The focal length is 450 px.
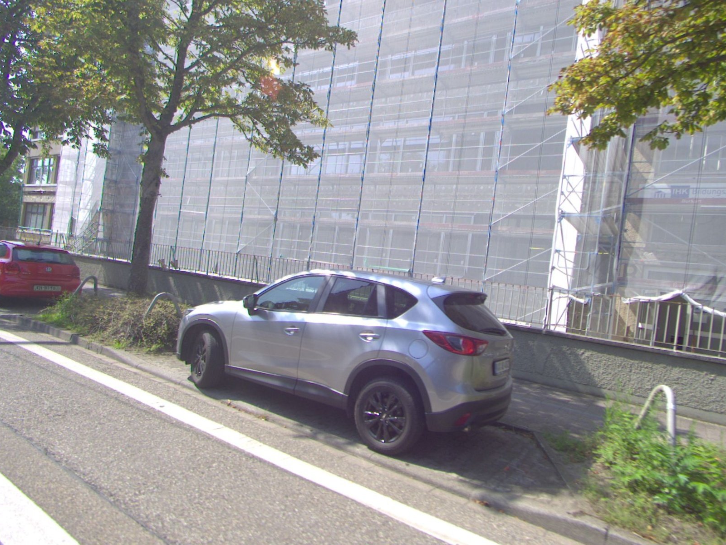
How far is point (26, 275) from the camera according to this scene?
10.5m

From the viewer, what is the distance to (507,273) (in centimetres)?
1578

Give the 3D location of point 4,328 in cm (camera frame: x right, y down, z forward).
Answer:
(-617, 93, 811)

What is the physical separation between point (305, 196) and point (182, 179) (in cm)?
879

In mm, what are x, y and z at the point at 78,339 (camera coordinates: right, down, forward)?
(-4576, 1039, 7496)

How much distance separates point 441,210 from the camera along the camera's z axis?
19.4m

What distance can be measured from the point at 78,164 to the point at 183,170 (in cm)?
1376

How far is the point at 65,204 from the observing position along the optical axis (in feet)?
120

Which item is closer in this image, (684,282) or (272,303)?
(272,303)

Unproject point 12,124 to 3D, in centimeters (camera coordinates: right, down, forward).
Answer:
(-1091, -443, 1482)

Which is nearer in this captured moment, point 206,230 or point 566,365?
point 566,365

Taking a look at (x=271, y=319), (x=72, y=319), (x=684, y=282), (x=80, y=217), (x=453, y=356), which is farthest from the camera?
(x=80, y=217)

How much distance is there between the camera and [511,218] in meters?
15.9

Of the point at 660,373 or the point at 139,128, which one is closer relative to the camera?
the point at 660,373

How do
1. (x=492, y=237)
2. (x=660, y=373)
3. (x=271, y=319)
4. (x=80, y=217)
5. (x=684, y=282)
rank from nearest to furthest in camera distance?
(x=271, y=319) → (x=660, y=373) → (x=684, y=282) → (x=492, y=237) → (x=80, y=217)

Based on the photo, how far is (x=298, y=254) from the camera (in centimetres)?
2184

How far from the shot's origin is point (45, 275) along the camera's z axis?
10769mm

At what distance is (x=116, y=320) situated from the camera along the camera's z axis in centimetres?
778

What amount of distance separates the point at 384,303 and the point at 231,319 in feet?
6.90

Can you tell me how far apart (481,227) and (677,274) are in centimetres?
668

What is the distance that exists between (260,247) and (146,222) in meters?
14.7

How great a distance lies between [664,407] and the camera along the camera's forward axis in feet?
22.2

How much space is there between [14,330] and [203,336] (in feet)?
15.0
